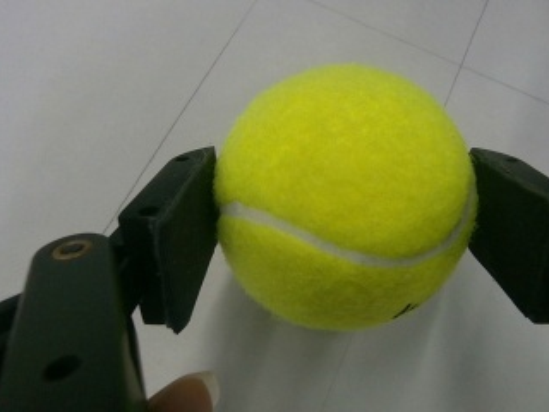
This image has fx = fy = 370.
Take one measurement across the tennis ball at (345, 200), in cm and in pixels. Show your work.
Physical span ≈ 5.9 cm
Opposite edges: (333, 65), (357, 327)
Span in the image = sqrt((357 - 333)^2 + (327 - 65)^2) = 263 px
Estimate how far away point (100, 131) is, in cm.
13.7
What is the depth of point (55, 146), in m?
0.13
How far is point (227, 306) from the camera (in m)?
0.12
